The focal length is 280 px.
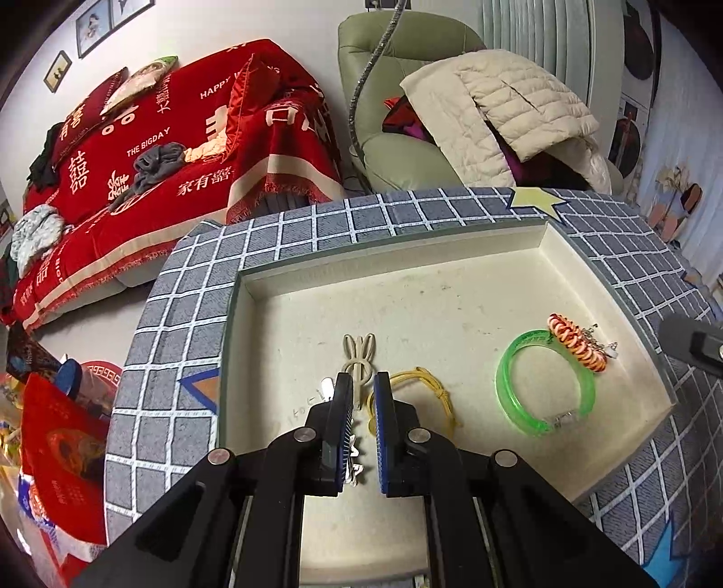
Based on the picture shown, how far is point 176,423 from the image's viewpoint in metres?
0.16

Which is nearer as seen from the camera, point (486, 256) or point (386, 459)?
point (386, 459)

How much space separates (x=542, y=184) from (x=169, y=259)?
28.75 inches

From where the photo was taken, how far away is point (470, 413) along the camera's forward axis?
5.95 inches

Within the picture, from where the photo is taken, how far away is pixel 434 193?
0.32 m

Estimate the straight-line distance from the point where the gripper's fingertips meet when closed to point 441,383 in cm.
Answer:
6.1

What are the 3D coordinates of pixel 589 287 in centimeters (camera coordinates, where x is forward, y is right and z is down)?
(18.6, 19.6, -1.9)

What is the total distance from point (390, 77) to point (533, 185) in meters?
0.72

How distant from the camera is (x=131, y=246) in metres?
0.75

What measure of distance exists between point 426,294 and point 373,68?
105.9 cm

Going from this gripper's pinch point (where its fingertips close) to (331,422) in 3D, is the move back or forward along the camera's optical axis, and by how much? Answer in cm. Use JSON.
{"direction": "back", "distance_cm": 4.5}

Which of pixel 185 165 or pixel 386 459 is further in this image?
pixel 185 165

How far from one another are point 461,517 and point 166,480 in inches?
7.59

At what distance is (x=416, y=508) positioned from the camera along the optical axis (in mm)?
120

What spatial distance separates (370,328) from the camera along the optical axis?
198 millimetres

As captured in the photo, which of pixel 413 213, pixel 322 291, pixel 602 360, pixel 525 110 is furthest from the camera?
pixel 525 110

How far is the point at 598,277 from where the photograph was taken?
17.4cm

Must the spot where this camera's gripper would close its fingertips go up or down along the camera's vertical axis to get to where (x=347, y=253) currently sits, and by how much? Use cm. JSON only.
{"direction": "up", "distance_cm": 7.8}

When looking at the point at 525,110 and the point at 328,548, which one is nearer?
the point at 328,548

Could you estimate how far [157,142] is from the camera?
92.1cm

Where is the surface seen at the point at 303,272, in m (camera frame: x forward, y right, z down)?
(0.215, -0.048, -0.030)

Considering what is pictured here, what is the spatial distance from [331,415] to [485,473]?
0.05m

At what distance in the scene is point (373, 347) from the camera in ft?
0.61

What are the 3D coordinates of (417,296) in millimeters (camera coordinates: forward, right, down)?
(214, 41, -10)

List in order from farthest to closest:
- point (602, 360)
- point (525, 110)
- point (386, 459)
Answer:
point (525, 110)
point (602, 360)
point (386, 459)

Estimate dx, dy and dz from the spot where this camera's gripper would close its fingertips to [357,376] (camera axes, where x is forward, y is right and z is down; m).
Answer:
(0.041, -0.004, 0.007)

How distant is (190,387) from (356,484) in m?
0.14
